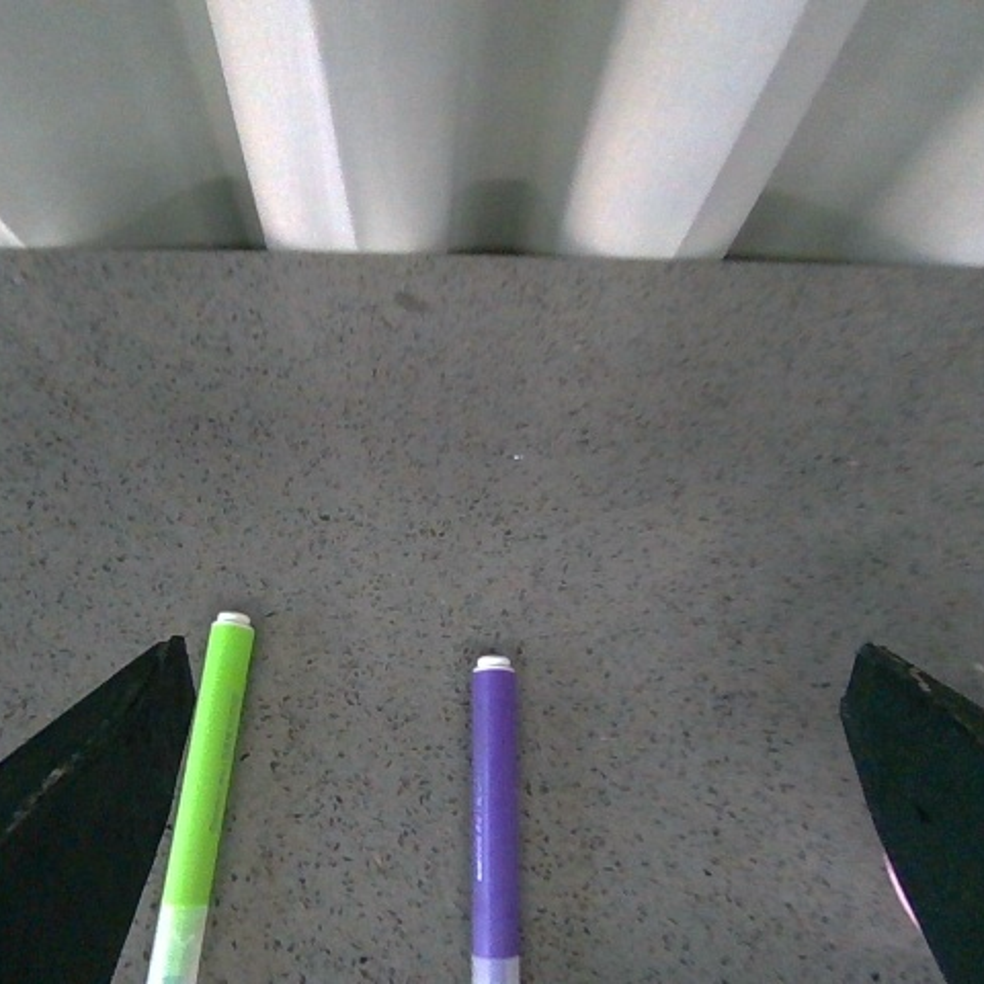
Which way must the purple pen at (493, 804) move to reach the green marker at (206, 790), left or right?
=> left
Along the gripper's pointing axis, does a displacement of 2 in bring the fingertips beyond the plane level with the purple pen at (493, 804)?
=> no
